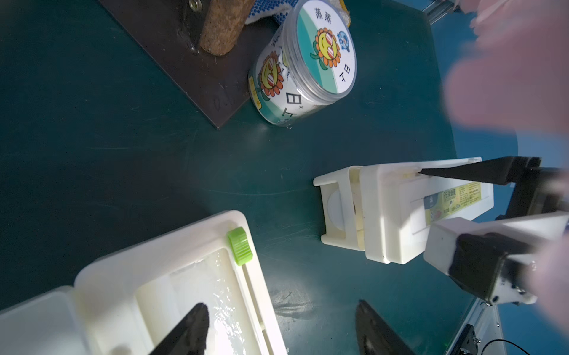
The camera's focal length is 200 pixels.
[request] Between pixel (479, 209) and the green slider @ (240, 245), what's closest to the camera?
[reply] green slider @ (240, 245)
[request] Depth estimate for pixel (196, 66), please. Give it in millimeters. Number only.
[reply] 199
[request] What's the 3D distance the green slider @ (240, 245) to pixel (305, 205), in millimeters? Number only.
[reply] 142
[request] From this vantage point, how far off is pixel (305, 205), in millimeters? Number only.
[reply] 257
